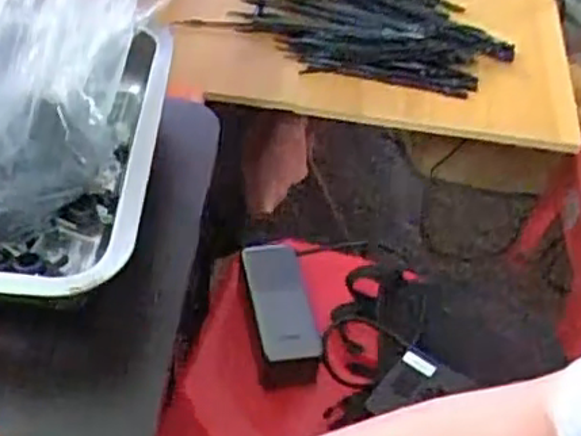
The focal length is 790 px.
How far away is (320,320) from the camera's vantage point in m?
0.77

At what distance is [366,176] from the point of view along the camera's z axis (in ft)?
4.93

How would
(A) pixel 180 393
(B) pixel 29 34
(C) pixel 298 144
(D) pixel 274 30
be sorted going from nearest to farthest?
(B) pixel 29 34, (A) pixel 180 393, (D) pixel 274 30, (C) pixel 298 144

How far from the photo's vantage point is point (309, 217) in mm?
1510

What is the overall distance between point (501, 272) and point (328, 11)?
1.976 ft

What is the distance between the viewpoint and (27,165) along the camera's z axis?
430 millimetres

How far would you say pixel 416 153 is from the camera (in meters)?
1.51

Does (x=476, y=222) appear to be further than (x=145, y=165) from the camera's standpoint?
Yes

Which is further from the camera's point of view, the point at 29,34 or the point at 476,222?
the point at 476,222

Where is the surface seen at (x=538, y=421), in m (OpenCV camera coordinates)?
(0.110, 0.092, 0.381)

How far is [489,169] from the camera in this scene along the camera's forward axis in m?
1.62

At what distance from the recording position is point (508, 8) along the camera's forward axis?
1111mm

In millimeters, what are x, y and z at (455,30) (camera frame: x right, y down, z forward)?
(203, -235, 1033)

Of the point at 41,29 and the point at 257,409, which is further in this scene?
the point at 257,409

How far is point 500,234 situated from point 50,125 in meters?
1.37

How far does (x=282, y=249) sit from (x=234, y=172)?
0.32m

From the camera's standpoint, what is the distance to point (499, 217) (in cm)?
169.8

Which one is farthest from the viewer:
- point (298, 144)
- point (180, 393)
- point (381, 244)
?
point (381, 244)

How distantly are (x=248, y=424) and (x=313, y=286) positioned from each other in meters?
0.15

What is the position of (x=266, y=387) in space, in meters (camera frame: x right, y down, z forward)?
(-0.023, 0.152, 0.713)

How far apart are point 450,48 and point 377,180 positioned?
0.54 metres

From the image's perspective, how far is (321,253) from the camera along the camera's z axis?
0.82 meters

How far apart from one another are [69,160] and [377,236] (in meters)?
1.21
